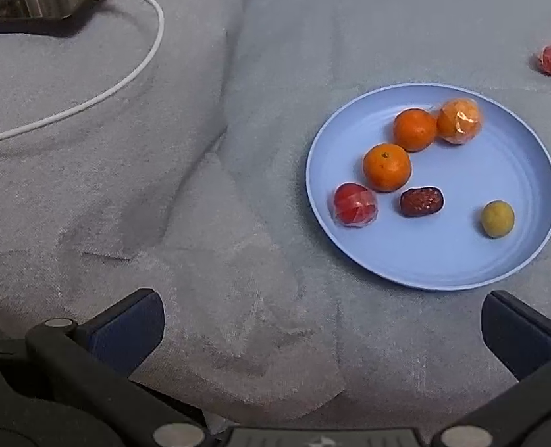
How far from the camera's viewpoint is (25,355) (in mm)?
90

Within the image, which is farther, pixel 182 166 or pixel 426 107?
pixel 426 107

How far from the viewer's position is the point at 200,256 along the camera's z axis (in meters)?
0.32

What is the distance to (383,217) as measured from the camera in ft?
1.19

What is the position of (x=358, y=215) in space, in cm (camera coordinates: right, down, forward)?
(5.9, -0.6, 34.7)

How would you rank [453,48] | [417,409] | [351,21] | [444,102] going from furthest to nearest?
[351,21] → [453,48] → [444,102] → [417,409]

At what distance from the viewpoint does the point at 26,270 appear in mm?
226

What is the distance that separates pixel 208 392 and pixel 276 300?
0.253 feet

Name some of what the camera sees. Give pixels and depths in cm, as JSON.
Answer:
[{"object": "grey bedspread", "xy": [89, 158], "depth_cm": 26.3}, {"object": "blue plate", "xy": [512, 262], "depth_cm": 32.2}]

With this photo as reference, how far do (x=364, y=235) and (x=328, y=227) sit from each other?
28 mm

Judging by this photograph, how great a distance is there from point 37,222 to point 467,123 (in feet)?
1.05

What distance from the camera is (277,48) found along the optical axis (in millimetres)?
488

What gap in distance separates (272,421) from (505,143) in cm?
28.9

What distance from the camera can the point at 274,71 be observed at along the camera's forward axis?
469mm

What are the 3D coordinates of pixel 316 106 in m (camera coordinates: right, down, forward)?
(0.037, -0.107, 0.439)

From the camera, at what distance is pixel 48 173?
0.25m

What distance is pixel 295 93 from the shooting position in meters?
0.45

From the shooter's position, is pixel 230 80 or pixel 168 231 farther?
pixel 230 80
